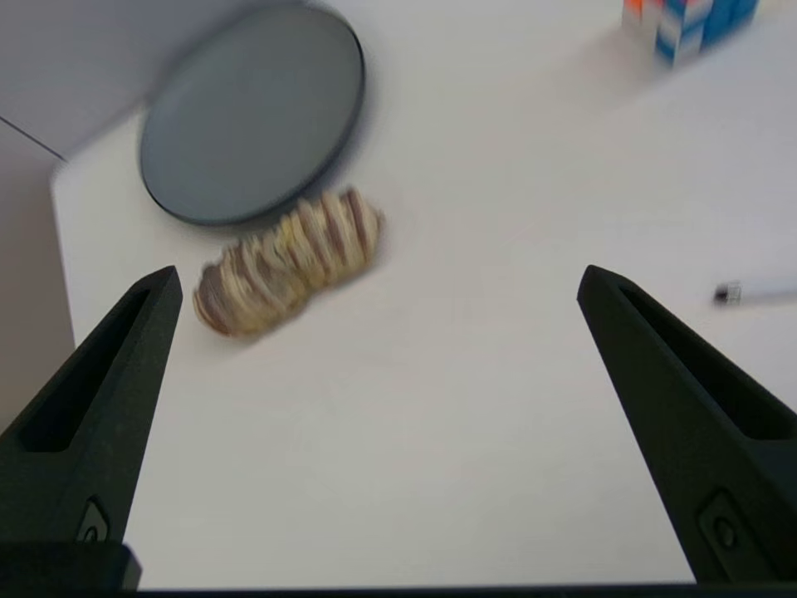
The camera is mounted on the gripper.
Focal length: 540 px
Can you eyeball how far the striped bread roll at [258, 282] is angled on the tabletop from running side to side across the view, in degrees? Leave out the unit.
27

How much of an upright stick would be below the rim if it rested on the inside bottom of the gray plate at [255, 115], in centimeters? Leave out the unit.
1.7

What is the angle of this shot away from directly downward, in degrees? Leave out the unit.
26

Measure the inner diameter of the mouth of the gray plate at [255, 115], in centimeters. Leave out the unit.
19.7

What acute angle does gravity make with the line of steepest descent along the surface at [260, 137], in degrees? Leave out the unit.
89

